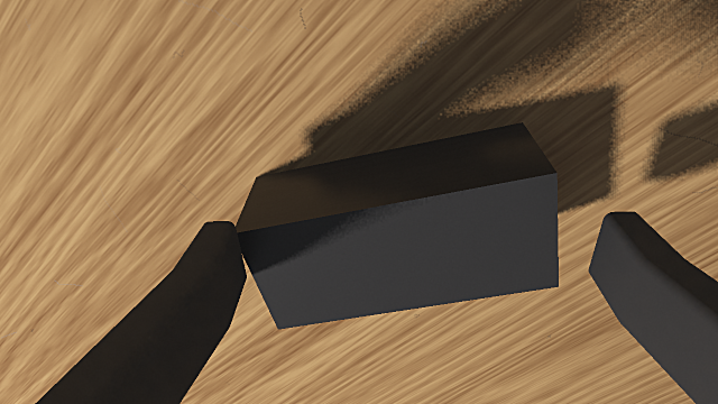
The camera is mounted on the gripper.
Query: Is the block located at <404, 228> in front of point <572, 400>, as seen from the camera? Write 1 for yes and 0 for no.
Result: 1
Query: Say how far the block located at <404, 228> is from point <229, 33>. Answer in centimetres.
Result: 7.1 centimetres.
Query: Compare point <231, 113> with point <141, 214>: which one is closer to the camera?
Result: Point <231, 113>.
